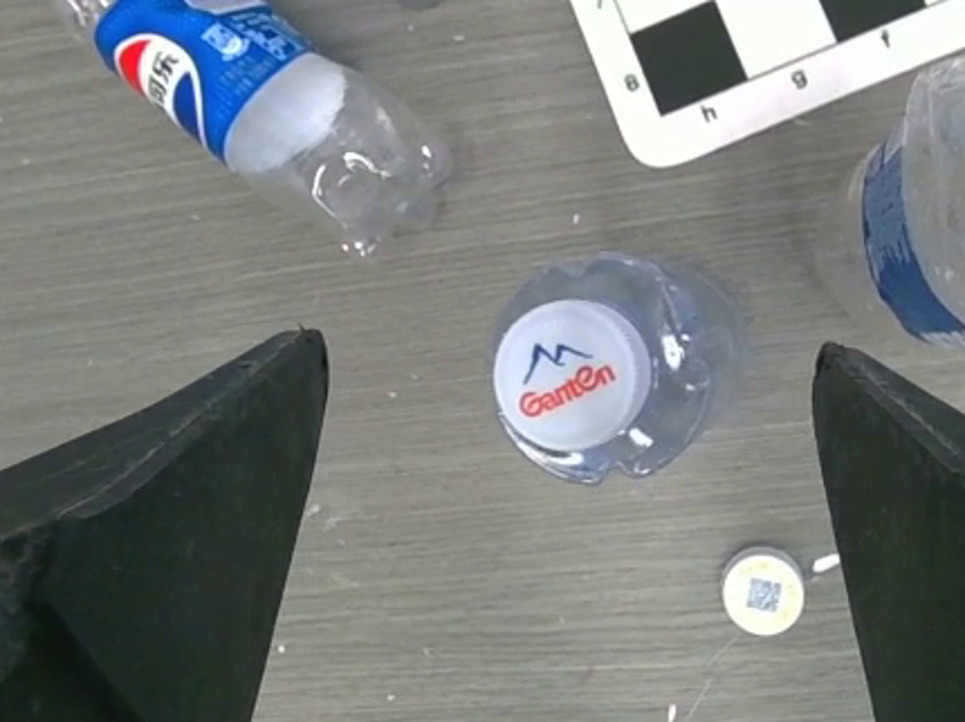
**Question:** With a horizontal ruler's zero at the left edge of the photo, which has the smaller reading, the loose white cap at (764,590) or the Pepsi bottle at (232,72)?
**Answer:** The Pepsi bottle.

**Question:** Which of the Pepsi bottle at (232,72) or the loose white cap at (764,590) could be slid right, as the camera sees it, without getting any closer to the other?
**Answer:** The loose white cap.

